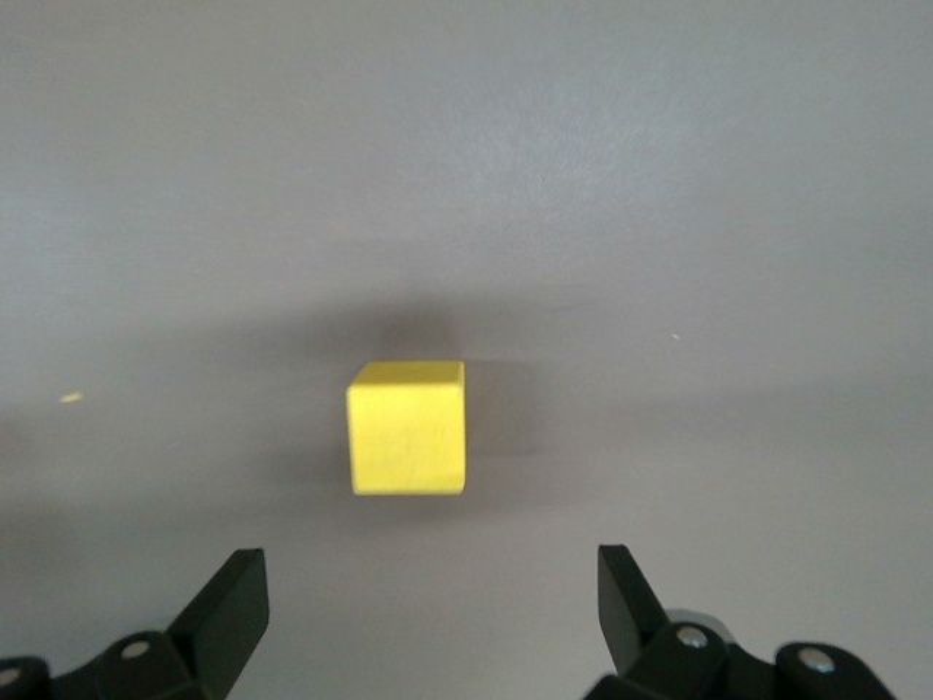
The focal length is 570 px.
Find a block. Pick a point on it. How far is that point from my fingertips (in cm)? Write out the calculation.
Where the fingertips would meet: pixel (433, 557), depth: about 16.4 cm
Block: pixel (410, 428), depth: about 25.1 cm
Forward = object depth - fingertip depth = 25.1 - 16.4 = 8.7 cm
Right of the fingertips: about -1.6 cm
Down from the fingertips: about -2.6 cm
Total distance = sqrt(forward^2 + right^2 + down^2) = sqrt(8.7^2 + (-1.6)^2 + (-2.6)^2) = 9.2 cm
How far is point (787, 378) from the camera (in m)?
0.287
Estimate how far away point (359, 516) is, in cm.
30.7
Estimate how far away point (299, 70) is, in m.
0.261
